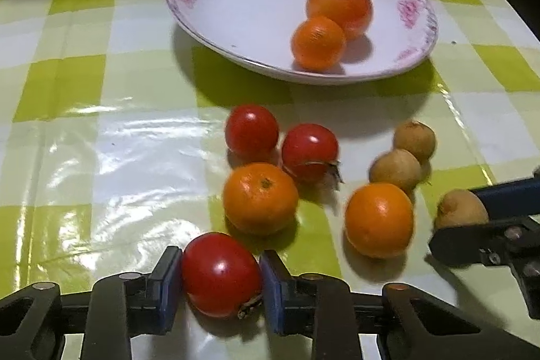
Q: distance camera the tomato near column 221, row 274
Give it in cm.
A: Roughly 13.3cm.
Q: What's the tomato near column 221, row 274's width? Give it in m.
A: Roughly 0.028m.
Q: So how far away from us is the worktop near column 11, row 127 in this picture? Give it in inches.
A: Roughly 8.4in.
